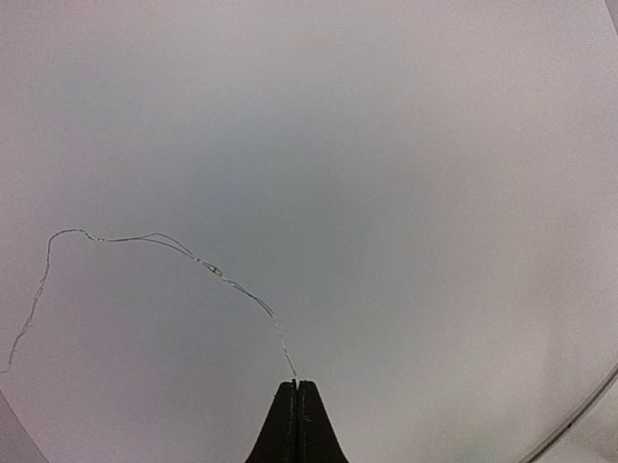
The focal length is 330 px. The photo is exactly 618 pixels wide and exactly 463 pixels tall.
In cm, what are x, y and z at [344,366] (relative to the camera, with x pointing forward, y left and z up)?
(29.8, -4.3, -13.6)

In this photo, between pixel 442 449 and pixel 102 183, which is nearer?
pixel 102 183

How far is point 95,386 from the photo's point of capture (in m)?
0.240

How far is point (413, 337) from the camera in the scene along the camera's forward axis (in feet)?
1.034

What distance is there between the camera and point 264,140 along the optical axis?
0.265 metres

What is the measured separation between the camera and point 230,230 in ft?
0.865

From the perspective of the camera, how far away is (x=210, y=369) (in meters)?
0.265

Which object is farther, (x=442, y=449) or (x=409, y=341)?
(x=442, y=449)

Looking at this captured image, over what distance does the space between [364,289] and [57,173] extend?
29.3 cm

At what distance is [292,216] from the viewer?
0.275m

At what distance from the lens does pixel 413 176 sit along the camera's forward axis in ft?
0.988

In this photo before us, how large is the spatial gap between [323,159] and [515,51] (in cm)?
32.2

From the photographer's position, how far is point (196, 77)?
0.247 metres

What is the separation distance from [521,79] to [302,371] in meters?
0.439

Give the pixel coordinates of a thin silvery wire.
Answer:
(174, 241)

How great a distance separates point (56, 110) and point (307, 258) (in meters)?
0.259

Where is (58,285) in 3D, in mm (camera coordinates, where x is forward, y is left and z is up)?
(231, 211, -52)

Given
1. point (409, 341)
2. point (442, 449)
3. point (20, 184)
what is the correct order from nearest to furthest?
point (20, 184), point (409, 341), point (442, 449)
